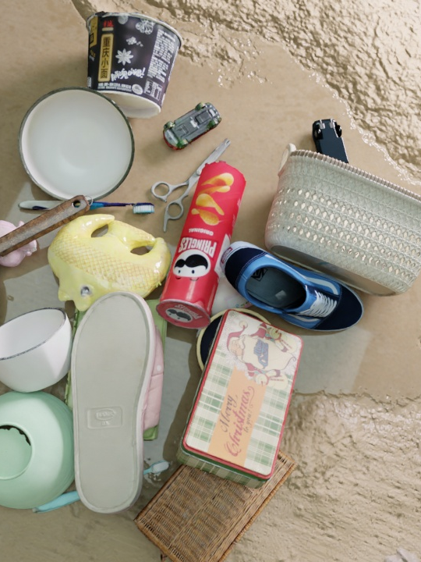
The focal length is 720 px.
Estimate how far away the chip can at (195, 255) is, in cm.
97.4
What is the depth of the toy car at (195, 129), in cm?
105.5
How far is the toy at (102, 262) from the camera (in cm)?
96.1
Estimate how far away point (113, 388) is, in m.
0.869
